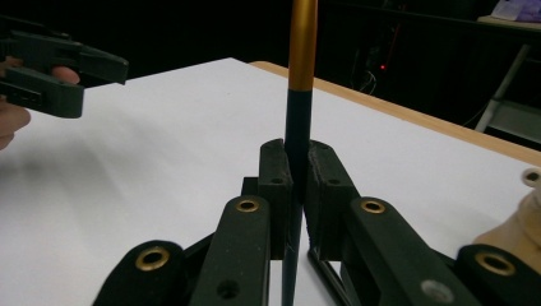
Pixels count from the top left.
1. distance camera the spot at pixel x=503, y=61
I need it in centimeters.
approx. 132.3cm
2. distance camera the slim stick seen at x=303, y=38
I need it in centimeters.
approx. 7.8cm
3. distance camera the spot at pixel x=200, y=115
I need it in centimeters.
approx. 38.9cm
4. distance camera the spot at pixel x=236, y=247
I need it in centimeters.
approx. 5.4cm
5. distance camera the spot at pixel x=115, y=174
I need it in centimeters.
approx. 27.6cm
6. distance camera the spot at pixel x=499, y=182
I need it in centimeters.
approx. 28.8cm
